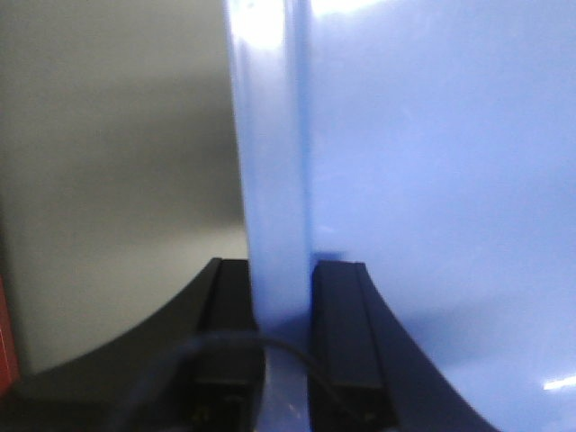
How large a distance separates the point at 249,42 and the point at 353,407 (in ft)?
0.206

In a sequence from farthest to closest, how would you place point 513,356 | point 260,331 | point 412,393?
1. point 513,356
2. point 260,331
3. point 412,393

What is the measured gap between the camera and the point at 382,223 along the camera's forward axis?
133 mm

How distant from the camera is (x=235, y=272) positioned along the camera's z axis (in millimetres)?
104

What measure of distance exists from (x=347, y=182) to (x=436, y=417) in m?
0.078

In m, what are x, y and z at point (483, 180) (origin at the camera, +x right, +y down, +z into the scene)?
(0.061, -0.005, 0.132)

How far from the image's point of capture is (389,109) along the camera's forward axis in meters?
0.122

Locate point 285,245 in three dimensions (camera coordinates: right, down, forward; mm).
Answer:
(2, 10, 92)

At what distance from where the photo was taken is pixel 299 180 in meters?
0.089

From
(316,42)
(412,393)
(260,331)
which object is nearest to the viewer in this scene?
(412,393)

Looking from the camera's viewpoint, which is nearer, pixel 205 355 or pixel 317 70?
pixel 205 355

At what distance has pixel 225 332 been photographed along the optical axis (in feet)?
0.279

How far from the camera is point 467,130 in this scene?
0.127m

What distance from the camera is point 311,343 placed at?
0.293 ft

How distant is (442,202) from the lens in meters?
0.133

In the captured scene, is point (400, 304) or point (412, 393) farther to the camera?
point (400, 304)

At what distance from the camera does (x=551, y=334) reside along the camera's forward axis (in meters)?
0.150

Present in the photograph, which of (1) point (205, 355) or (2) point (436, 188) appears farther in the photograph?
(2) point (436, 188)

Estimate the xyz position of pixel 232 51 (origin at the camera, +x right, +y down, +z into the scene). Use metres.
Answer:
(-0.008, -0.026, 0.081)

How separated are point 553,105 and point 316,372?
104 millimetres

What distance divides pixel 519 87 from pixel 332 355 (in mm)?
96

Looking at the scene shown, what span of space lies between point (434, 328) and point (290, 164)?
0.290ft
